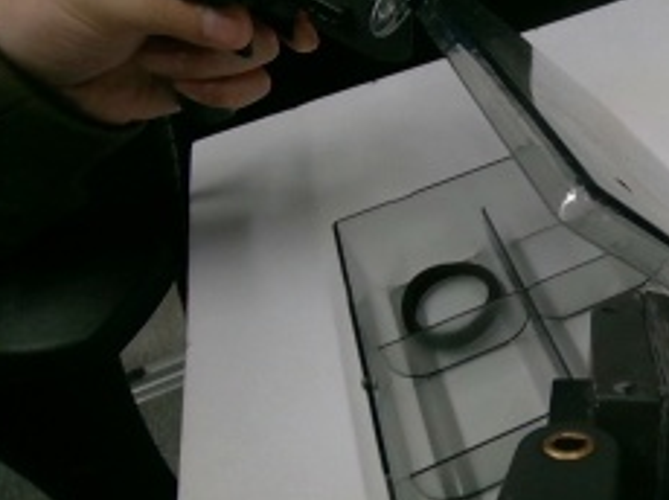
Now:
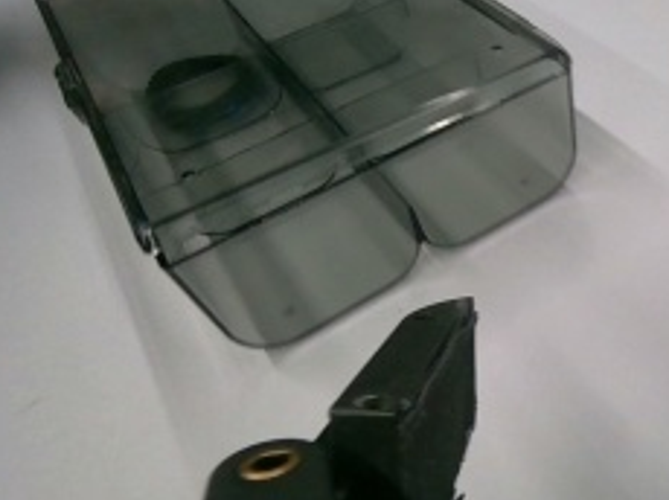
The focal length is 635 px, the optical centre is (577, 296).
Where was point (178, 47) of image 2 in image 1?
[435, 251]
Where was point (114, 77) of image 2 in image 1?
[377, 276]
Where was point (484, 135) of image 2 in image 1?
out of view
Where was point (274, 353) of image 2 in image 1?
out of view
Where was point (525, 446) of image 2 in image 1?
out of view
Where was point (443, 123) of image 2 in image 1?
out of view
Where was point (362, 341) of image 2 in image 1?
out of view
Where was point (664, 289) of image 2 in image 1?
out of view
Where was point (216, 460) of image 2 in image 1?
out of view
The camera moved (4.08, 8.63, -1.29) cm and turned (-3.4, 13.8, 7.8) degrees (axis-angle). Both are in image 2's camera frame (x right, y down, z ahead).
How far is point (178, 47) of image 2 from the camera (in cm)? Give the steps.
Same point in image 1: (435, 251)
Lens distortion: small
With the camera's turn undone = (435, 251) rotated by (3.4, -13.8, -7.8) degrees = (253, 240)
Parallax in y = 240 - 47 = 193 px
Pixels from centre = 240 - 296 = -56 px
Depth = (focal length * move down - pixels from centre * move ahead) / parallax = (635 * 8.63 - (-56) * (-1.29)) / 193 = (5480.05 - 72.24) / 193 = 5407.81 / 193 = 28.0 cm
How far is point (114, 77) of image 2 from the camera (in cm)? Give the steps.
Same point in image 1: (377, 276)
Lens distortion: small
With the camera's turn undone = (377, 276) rotated by (3.4, -13.8, -7.8) degrees = (187, 275)
Parallax in y = 275 - 77 = 198 px
Pixels from centre = 275 - 296 = -21 px
Depth = (focal length * move down - pixels from centre * move ahead) / parallax = (635 * 8.63 - (-21) * (-1.29)) / 198 = (5480.05 - 27.09) / 198 = 5452.96 / 198 = 27.5 cm
